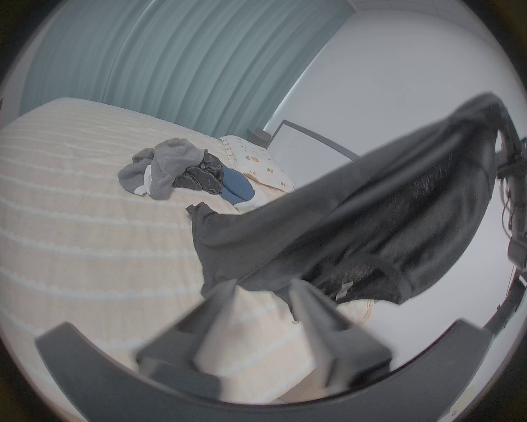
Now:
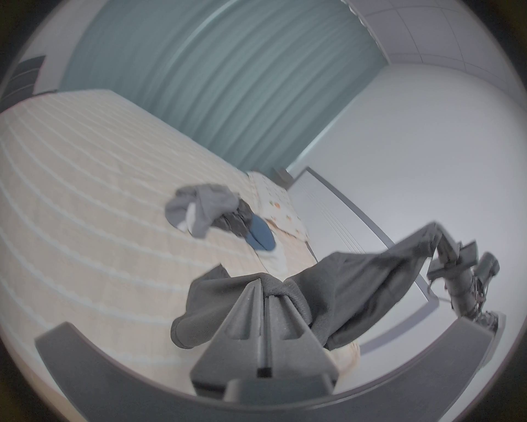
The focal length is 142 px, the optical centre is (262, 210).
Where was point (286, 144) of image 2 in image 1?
[258, 102]
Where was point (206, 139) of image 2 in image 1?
[171, 115]
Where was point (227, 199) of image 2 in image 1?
[188, 151]
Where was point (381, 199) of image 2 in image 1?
[367, 134]
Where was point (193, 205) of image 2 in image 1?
[150, 166]
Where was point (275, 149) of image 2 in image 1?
[246, 109]
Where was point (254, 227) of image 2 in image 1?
[228, 179]
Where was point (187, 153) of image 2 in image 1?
[147, 128]
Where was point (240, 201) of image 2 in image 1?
[205, 153]
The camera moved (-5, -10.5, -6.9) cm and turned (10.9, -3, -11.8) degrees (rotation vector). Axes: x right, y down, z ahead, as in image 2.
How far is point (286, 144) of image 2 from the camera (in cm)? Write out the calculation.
Match in image 1: (258, 102)
Lens distortion: too large to triangulate
Estimated depth: about 156.2 cm
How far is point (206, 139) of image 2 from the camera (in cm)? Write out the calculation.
Match in image 1: (171, 115)
Lens distortion: too large to triangulate
Estimated depth: about 132.0 cm
